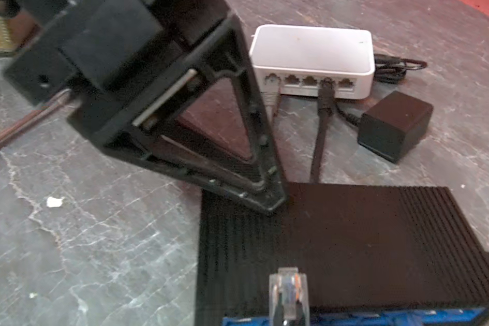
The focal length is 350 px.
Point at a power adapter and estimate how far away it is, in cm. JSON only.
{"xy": [395, 121], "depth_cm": 24.5}
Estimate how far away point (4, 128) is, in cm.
22.7
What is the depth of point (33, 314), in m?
0.152
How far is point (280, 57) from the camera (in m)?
0.291
